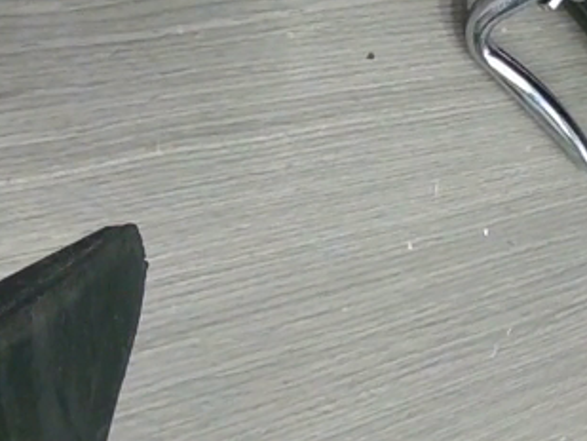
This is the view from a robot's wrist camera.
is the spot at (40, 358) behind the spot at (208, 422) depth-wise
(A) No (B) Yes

(A)

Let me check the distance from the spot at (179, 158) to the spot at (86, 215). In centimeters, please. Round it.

3 centimetres.

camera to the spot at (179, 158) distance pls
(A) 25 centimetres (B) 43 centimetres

(A)

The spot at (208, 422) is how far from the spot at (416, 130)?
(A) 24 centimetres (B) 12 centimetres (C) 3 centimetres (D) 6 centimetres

(B)

